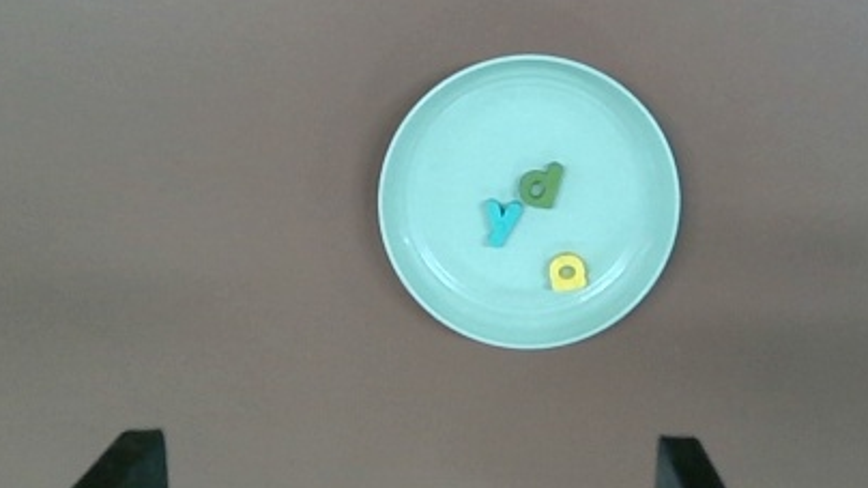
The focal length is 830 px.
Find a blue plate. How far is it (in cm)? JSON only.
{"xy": [538, 132], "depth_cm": 56.0}
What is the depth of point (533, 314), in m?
0.57
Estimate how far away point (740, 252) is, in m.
0.57
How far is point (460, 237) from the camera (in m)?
0.57
